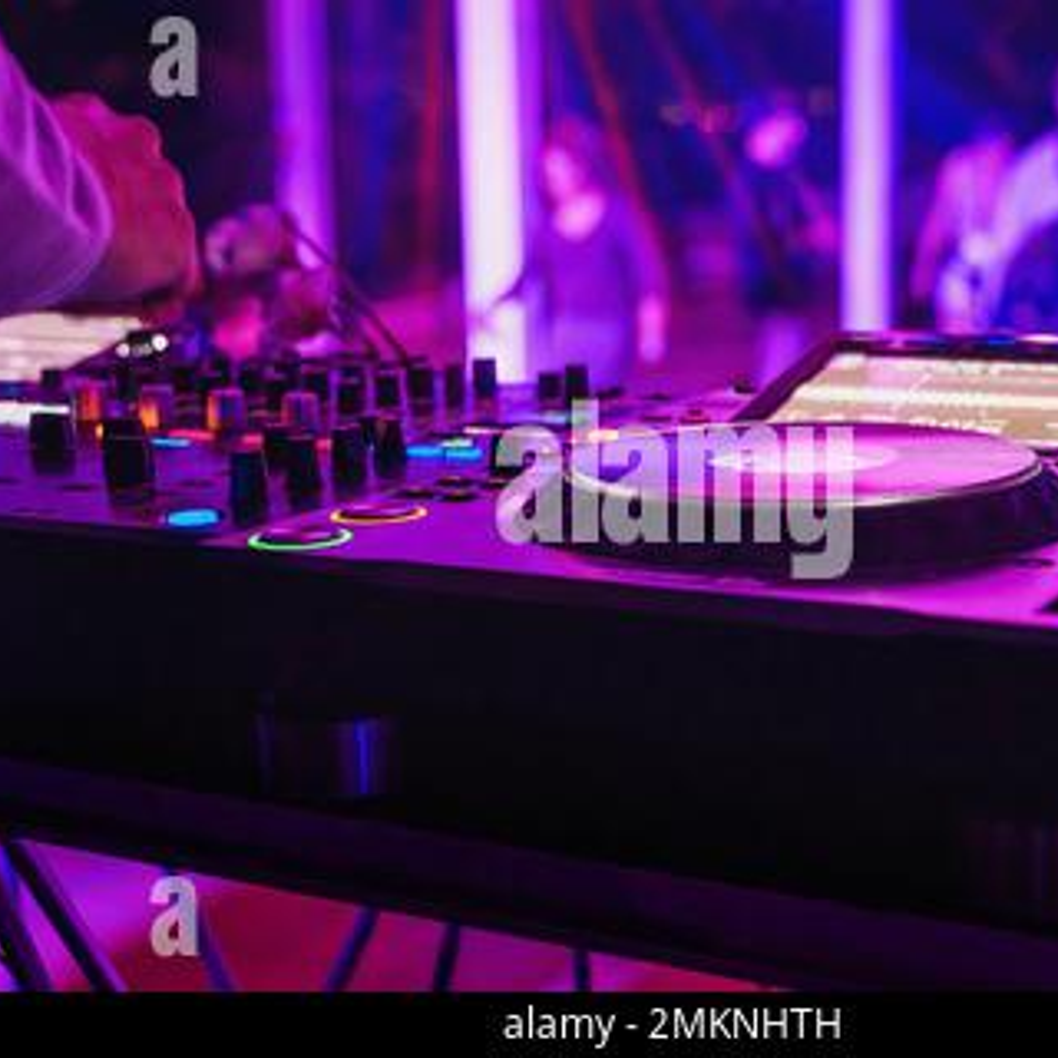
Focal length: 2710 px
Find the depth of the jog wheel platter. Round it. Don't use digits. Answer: ninety-seven centimetres
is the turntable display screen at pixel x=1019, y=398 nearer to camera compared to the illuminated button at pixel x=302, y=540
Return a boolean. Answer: false
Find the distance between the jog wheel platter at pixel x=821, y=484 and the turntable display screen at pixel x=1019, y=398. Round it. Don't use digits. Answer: thirty-two centimetres
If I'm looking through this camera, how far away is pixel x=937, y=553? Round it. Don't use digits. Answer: ninety-four centimetres
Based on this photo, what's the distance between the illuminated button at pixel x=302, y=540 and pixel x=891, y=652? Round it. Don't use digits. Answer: twenty-four centimetres
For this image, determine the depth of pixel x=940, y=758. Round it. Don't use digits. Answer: eighty-nine centimetres
